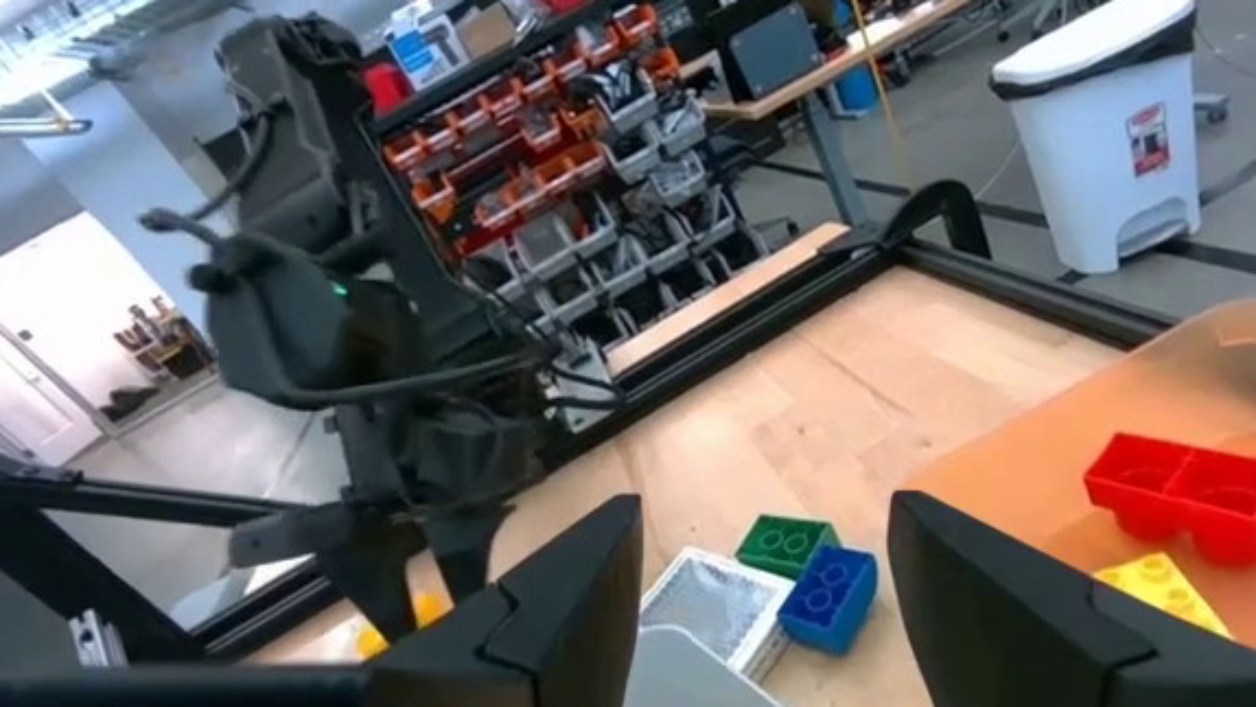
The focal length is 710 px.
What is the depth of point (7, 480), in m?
0.508
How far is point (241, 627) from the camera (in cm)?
63.0
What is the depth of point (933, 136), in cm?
343.9
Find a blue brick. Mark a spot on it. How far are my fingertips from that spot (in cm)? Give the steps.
Where the fingertips would meet: at (763, 518), depth ≈ 10.9 cm
Blue brick: at (830, 594), depth ≈ 34.1 cm
Ahead = object depth − fingertip depth = 34.1 − 10.9 = 23.2 cm
Right of the fingertips ≈ 5.5 cm
Down from the fingertips ≈ 7.6 cm
Straight-line distance = √(ahead² + right² + down²) = √(23.2² + 5.5² + 7.6²) = 25.0 cm
